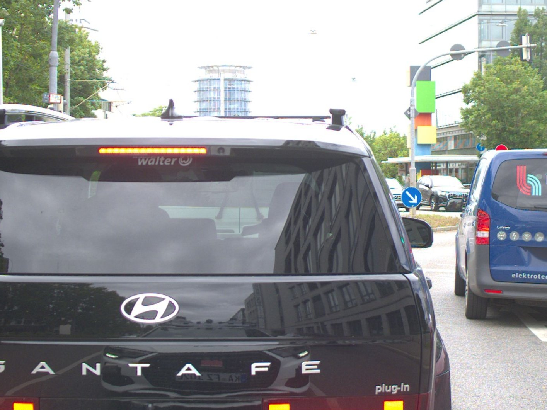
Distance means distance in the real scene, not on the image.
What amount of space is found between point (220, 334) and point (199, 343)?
0.09 m

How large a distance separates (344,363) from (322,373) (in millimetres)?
79

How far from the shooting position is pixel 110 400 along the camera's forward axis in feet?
12.1

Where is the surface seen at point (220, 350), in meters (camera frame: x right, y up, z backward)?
(-0.15, -0.41, -3.76)

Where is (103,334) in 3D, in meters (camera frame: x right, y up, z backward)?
(-0.48, -0.36, -3.71)

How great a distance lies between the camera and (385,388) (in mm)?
3733

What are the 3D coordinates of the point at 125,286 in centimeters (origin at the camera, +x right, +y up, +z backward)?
(-41, -23, -373)

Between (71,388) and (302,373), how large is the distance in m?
0.65

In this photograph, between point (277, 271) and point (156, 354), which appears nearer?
point (156, 354)

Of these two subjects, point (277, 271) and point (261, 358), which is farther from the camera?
point (277, 271)

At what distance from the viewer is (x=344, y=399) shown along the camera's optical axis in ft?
12.2

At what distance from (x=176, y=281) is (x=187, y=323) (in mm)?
122

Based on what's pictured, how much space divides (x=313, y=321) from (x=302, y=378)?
167 mm

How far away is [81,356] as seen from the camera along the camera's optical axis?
148 inches

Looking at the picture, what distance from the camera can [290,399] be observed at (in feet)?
12.5

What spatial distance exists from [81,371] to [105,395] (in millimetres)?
165

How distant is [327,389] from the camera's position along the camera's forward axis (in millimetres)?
3835

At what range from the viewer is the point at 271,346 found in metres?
3.75

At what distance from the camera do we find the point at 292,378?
3773mm

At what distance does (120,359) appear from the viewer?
153 inches
